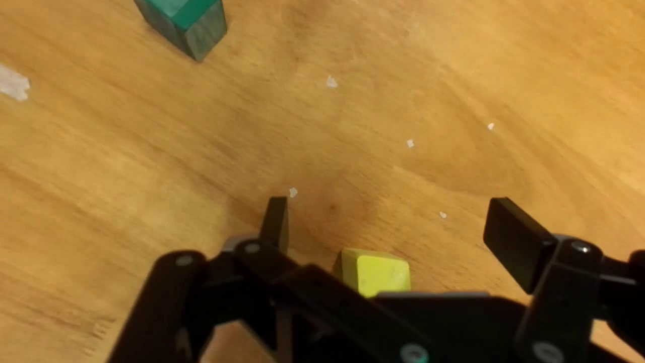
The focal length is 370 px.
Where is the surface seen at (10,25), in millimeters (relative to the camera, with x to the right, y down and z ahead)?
(-184, -93, 217)

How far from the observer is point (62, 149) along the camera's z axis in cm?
21.7

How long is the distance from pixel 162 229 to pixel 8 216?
8.2cm

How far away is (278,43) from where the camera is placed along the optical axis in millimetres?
243

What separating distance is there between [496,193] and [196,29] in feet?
0.710

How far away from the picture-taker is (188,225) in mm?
224

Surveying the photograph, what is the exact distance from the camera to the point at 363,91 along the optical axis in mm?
249

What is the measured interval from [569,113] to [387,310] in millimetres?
263

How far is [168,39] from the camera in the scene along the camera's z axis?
225mm

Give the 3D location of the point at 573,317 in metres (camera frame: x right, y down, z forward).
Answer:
(0.053, 0.028, 0.078)

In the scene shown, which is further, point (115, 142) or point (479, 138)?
point (479, 138)

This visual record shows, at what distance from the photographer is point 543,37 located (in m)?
0.275

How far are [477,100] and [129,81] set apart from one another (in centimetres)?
23.0

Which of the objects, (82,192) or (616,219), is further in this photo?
(616,219)

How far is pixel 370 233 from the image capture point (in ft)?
0.789

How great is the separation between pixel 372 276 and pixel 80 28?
227 millimetres

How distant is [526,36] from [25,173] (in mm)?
341

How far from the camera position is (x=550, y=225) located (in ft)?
0.857

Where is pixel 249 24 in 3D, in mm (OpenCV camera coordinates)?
(-49, -103, 241)

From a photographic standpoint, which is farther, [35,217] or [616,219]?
[616,219]

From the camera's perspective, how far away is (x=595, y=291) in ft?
0.290
